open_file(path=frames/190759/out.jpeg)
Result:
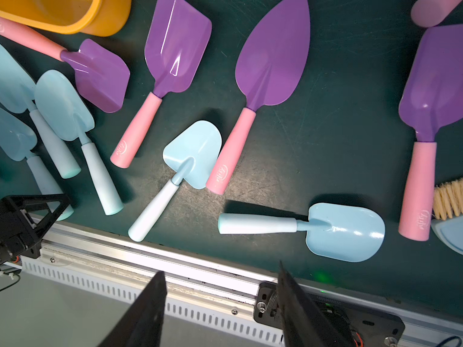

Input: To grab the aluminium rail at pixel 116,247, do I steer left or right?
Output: left
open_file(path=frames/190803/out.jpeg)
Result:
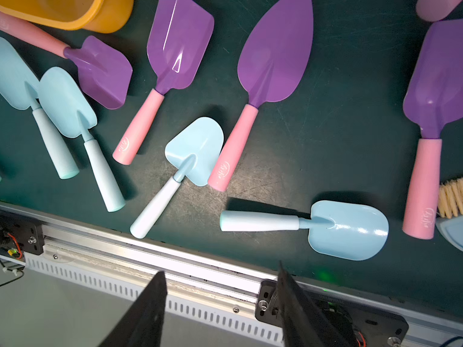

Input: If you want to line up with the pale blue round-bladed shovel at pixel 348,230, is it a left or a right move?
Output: right
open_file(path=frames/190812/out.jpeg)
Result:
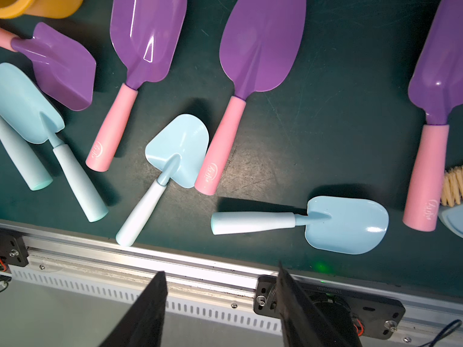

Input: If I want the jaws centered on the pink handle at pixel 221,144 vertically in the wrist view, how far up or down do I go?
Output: 16 mm up
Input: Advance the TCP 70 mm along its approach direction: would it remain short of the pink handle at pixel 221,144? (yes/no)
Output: yes
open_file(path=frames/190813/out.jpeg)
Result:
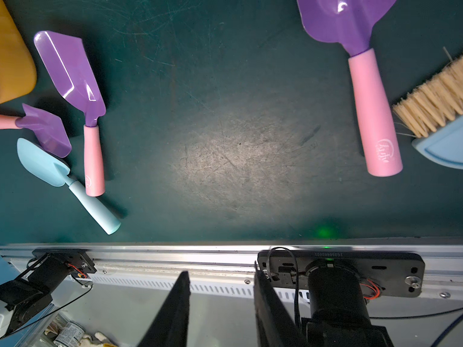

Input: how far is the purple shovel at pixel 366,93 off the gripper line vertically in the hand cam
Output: 66 mm up
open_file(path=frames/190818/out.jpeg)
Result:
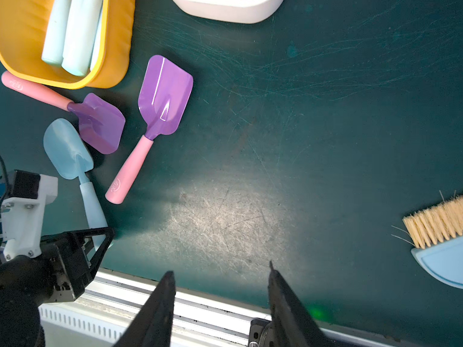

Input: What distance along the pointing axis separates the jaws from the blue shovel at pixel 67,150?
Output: 237 mm
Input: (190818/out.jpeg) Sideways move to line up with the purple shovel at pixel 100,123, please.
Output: 176 mm to the left
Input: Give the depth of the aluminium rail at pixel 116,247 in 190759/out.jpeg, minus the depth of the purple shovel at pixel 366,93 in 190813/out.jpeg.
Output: 190 mm
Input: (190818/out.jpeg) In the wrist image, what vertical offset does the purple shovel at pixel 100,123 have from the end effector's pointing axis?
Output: 12 mm up
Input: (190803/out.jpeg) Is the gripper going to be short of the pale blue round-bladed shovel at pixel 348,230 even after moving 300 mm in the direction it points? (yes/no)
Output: no
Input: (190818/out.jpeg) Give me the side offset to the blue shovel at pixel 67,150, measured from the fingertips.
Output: 240 mm to the left
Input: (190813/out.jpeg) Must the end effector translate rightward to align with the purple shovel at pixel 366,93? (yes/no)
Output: yes
